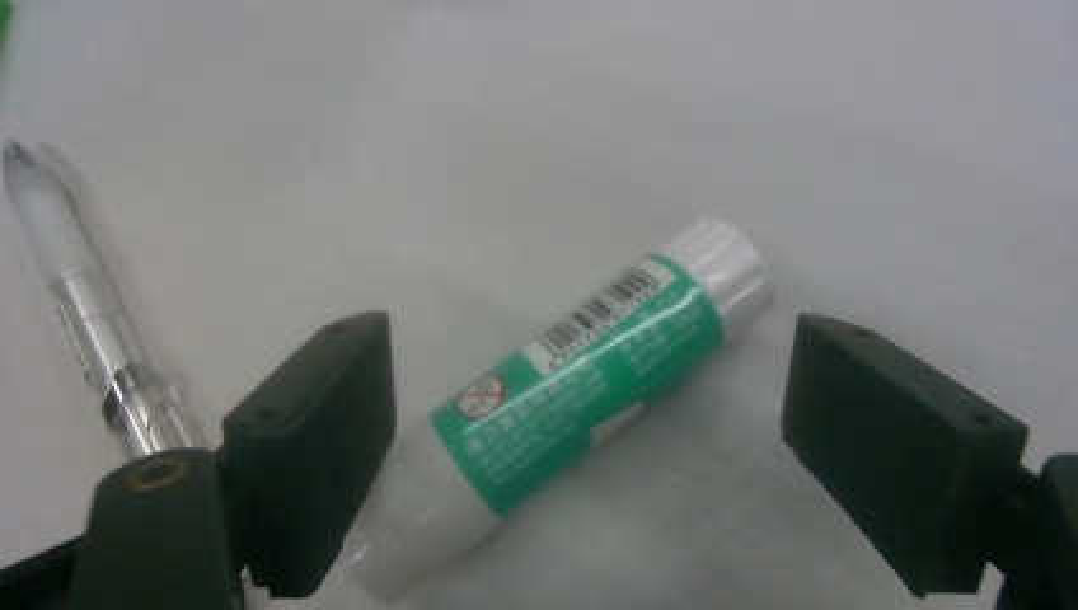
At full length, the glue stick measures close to 9 centimeters.
